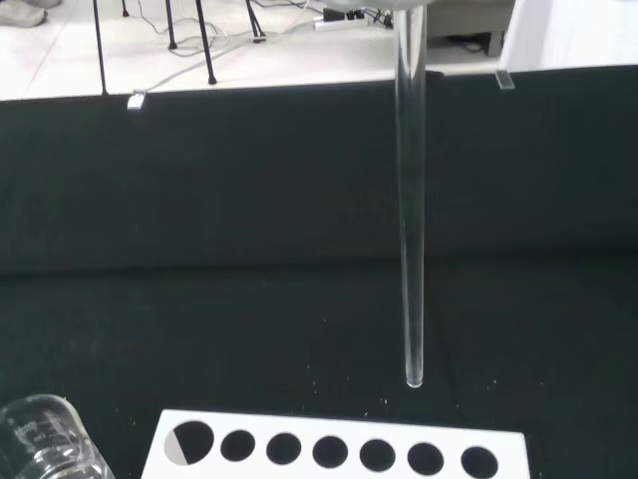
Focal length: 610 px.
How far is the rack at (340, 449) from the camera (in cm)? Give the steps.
Real size: about 23.0 cm
Edges: (152, 444), (524, 444)
Size in pixels = 524 - 152 = 372 px
Depth = focal length * real size / size in pixels = 610 * 23.0 / 372 = 37.7 cm
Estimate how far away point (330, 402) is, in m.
0.491
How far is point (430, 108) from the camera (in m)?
0.792
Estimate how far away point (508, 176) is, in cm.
69.0
